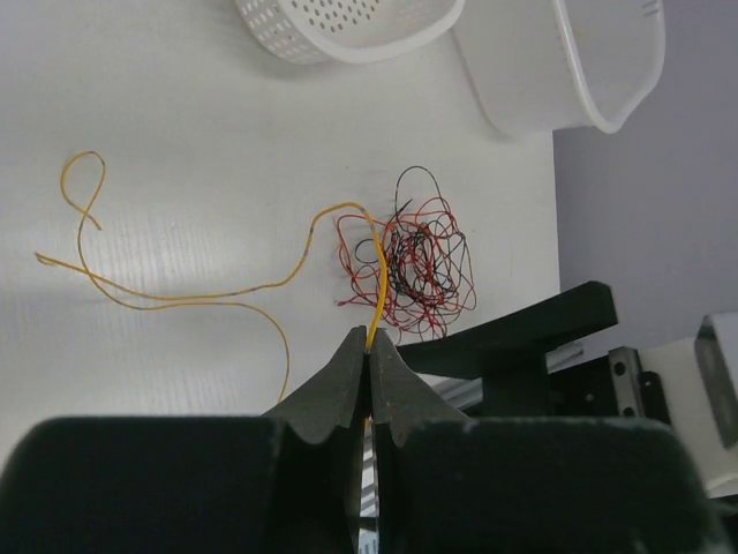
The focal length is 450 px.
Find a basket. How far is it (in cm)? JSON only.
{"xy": [303, 31], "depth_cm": 32.6}
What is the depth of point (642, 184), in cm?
70.1
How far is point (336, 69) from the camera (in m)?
0.451
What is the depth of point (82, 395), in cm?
32.1
